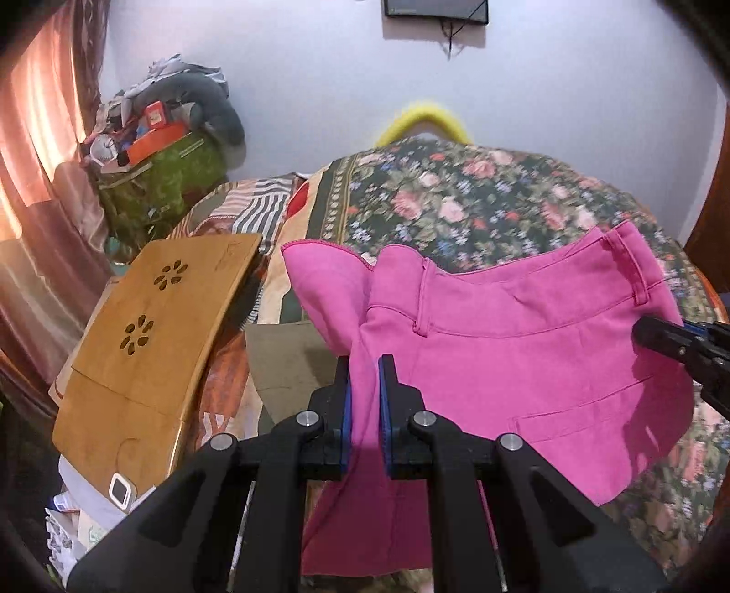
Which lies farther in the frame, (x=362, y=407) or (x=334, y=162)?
(x=334, y=162)

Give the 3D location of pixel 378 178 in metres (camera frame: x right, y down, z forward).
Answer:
(0.019, -0.193, 0.437)

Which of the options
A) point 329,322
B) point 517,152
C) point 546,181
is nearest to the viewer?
point 329,322

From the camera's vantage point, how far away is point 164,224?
99.9cm

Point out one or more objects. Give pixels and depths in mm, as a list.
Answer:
- wooden lap tray (151,338): 331 mm
- olive garment (288,365): 239 mm

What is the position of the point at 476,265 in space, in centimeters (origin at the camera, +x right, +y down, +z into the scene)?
(15.3, -4.0, 36.9)

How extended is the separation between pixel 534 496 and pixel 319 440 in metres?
0.060

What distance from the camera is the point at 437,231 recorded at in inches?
15.38

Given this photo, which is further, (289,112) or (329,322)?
(289,112)

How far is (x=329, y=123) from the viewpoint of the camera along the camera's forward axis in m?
1.083

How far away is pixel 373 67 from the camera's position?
2.867ft

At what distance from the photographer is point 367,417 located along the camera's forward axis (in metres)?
0.101

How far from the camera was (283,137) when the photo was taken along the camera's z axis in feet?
3.745

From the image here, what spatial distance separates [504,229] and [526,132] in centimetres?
101.0

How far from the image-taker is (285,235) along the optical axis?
1.432 feet

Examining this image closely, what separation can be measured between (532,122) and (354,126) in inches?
32.47

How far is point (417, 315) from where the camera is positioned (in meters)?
0.139

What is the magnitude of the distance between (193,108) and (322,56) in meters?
0.594
